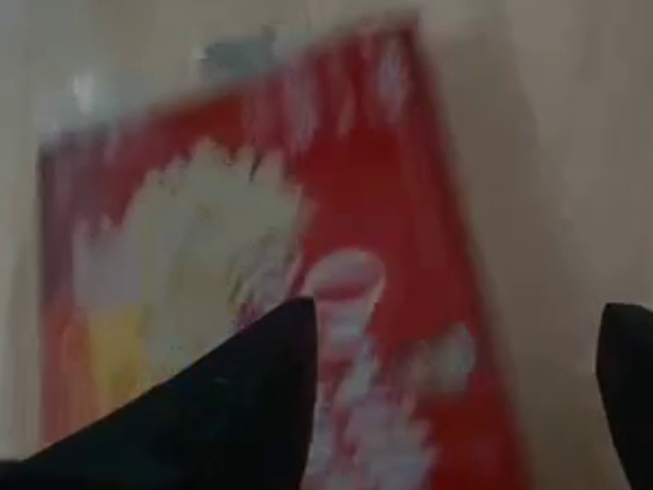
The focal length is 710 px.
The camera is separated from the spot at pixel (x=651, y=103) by 0.15 m.
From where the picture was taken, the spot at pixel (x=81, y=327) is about 0.17 m away.
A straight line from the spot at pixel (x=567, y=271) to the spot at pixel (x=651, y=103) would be 0.04 m long.
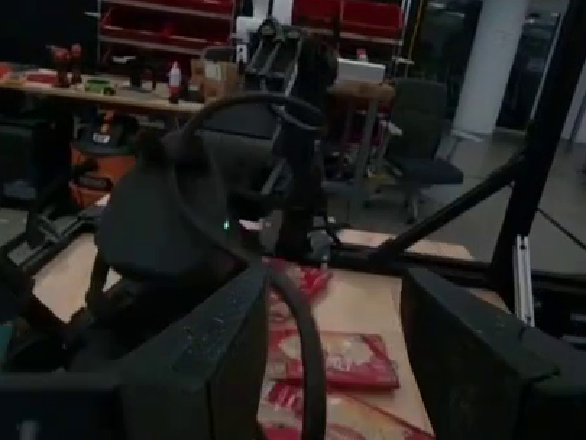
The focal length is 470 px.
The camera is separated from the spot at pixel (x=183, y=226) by 0.22 m.
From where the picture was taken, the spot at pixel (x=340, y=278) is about 0.79 m away.
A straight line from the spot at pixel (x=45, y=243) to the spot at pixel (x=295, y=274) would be 0.39 m long.
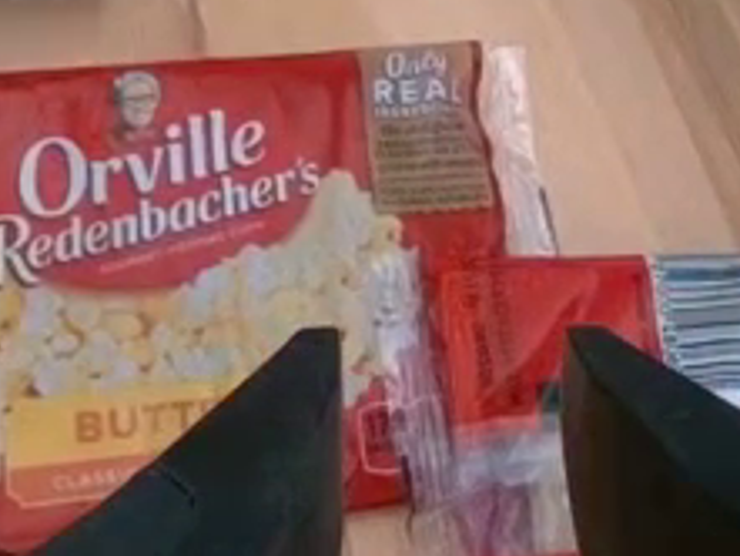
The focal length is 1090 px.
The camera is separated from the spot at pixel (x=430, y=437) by 0.22 m.
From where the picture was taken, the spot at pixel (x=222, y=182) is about 0.24 m away.
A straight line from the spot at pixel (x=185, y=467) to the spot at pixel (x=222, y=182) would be 0.16 m long.
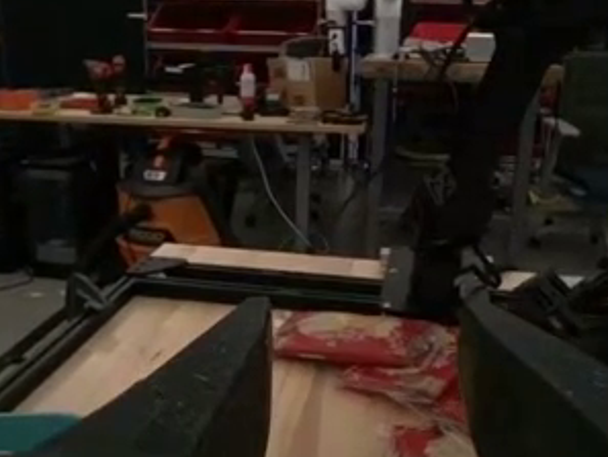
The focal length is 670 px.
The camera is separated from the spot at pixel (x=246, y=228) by 3.34 m.
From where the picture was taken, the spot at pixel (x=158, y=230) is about 2.96 m away.
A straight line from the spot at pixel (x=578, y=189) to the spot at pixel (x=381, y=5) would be 1.40 m long.
